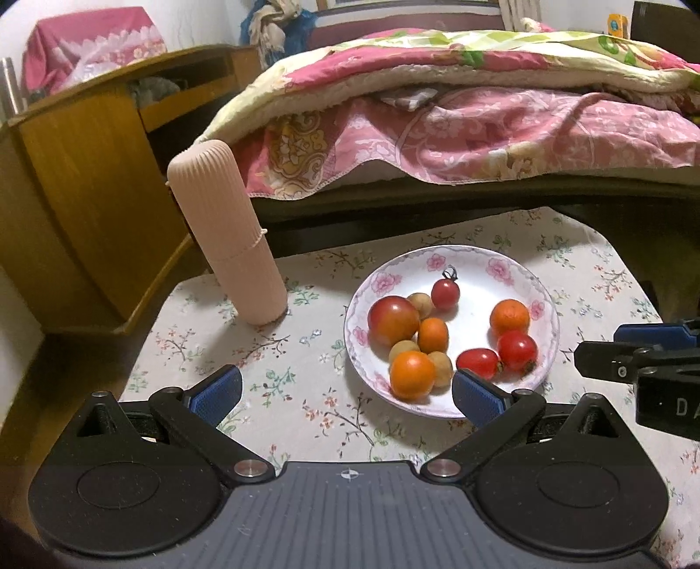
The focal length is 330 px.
How far is it from the surface at <294, 359> over to the plate at <463, 263>? Answer: Looks like 188 millimeters.
checking depth order, the surface at <599, 205> or the surface at <234, 189> nearer the camera? Answer: Closer: the surface at <234, 189>
Tell me the distance from the viewpoint to the plate at <463, 263>. Answer: The camera is 310 millimeters from the plate at <463, 263>.
Estimate the real-world distance between the surface at <234, 189> and the surface at <231, 229>. Answer: Around 33 millimeters.
